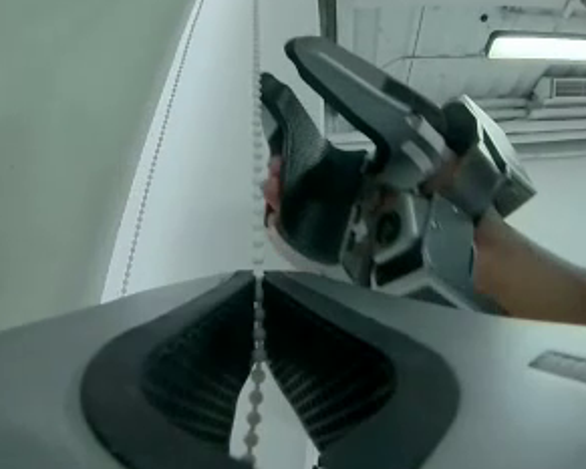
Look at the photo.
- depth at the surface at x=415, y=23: 1.6 meters
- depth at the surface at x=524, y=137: 2.2 meters
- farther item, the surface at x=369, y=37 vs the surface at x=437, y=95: the surface at x=437, y=95
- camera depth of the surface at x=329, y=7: 1.4 meters
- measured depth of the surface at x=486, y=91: 2.2 meters
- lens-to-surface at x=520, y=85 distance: 2.1 meters
